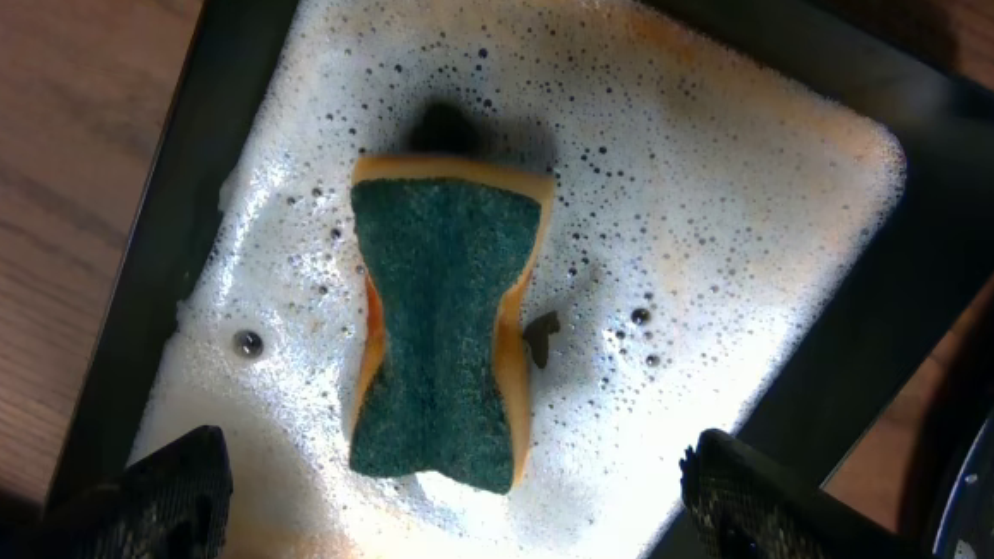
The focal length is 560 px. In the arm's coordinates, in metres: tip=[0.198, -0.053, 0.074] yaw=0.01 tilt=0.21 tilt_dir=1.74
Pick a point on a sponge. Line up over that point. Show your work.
Sponge: at (446, 340)
Going straight down, the gripper lands at: (460, 344)
Offset right in the picture: about -0.003 m
Offset up in the picture: about 0.001 m
Picture right, in the arm's axes = (cos(yaw), sin(yaw)) = (cos(0.01), sin(0.01)) = (1.000, 0.010)
Picture up, in the arm's axes = (-sin(yaw), cos(yaw)) = (-0.010, 1.000)
Move = offset right * picture right + offset up * picture up = -0.003 * (1.000, 0.010) + 0.001 * (-0.010, 1.000) = (-0.003, 0.001) m
Target = tip + move = (0.198, -0.053) + (-0.003, 0.001) = (0.195, -0.052) m
Length of the move = sqrt((-0.003)^2 + 0.001^2) = 0.003 m
Lined up to begin with (within 0.02 m)? 0.003 < 0.02, so yes
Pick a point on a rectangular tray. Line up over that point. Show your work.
Rectangular tray: at (191, 160)
Going straight down, the gripper lands at: (460, 344)
Offset right in the picture: about -0.076 m
Offset up in the picture: about 0.046 m
Picture right, in the arm's axes = (cos(yaw), sin(yaw)) = (cos(0.01), sin(0.01)) = (1.000, 0.010)
Picture up, in the arm's axes = (-sin(yaw), cos(yaw)) = (-0.010, 1.000)
Move = offset right * picture right + offset up * picture up = -0.076 * (1.000, 0.010) + 0.046 * (-0.010, 1.000) = (-0.076, 0.045) m
Target = tip + move = (0.198, -0.053) + (-0.076, 0.045) = (0.122, -0.008) m
Length of the move = sqrt((-0.076)^2 + 0.045^2) = 0.088 m
Lined up to begin with (within 0.02 m)? 0.088 >= 0.02, so no
